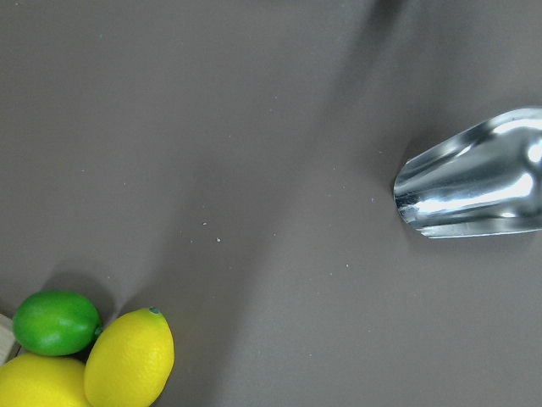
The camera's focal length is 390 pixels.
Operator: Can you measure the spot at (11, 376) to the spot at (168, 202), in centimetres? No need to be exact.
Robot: About 19 cm
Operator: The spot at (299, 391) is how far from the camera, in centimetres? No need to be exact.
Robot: About 35 cm
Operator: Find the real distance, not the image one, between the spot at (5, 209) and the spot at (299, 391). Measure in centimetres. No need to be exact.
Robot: About 32 cm
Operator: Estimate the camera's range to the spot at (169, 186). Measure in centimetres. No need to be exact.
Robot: About 36 cm
